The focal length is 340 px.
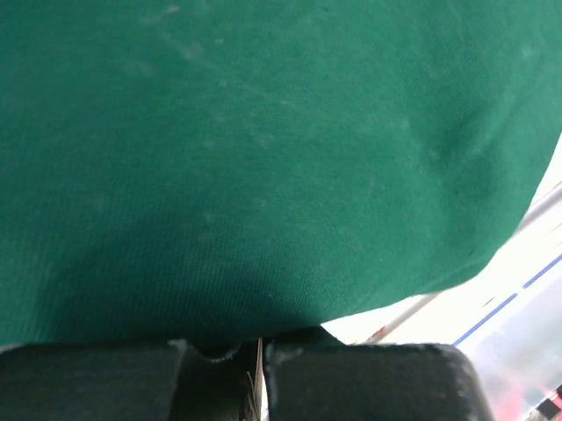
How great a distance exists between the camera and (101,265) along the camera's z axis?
0.252 ft

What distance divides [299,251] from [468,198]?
0.303 ft

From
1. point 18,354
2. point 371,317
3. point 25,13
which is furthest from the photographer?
point 371,317

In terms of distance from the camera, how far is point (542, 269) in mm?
305

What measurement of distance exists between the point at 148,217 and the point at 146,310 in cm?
2.2

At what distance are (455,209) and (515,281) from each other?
0.204 meters

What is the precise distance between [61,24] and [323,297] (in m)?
0.091

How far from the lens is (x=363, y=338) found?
0.220 meters

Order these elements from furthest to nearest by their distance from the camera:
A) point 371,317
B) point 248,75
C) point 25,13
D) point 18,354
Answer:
point 371,317 > point 248,75 > point 25,13 > point 18,354

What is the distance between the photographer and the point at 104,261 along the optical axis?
0.253ft

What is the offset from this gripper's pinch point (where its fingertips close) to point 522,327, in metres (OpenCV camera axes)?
(0.254, 0.094, 0.203)

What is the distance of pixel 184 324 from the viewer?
8.2 cm

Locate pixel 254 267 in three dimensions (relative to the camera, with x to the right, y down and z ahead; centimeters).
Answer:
(-0.8, 1.4, 8.7)

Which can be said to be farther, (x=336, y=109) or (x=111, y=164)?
(x=336, y=109)

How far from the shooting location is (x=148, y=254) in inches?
3.15

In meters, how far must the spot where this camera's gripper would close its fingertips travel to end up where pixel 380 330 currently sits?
0.118

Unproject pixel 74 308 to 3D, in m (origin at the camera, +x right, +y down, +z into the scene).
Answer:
(-0.047, 0.021, 0.075)

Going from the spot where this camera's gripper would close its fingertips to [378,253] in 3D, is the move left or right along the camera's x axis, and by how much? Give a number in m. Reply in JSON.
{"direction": "right", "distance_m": 0.038}

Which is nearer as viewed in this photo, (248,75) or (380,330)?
(248,75)

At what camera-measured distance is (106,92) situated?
80mm

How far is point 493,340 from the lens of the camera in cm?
32.9

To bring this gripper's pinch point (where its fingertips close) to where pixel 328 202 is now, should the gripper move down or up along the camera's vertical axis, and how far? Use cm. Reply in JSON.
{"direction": "up", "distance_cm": 2.8}

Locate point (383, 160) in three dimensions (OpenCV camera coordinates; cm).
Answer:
(3.2, -1.8, 11.5)

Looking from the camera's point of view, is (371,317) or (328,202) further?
(371,317)

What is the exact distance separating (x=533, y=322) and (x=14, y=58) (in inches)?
17.90

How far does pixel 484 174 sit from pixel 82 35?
151 millimetres

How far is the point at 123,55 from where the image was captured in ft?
0.268
